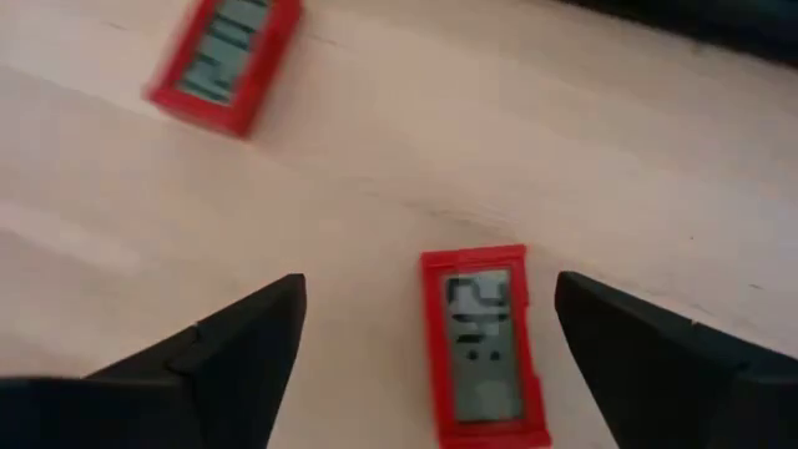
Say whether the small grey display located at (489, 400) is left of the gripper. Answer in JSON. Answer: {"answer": false}
